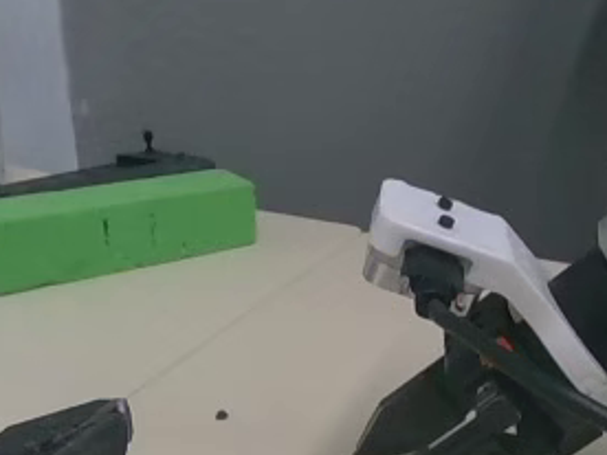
> For this image, determine the depth of the point at column 51, row 442.
Approx. 0.08 meters.
> Is the point at column 51, row 212 more remote from the camera than the point at column 570, row 429? Answer yes or no.
Yes.
> How far is the point at column 260, row 447 away from the point at column 603, row 280?
Approx. 0.17 meters.
> How far into the scene is the point at column 601, row 89, counting from the camera?
Approx. 0.91 meters.
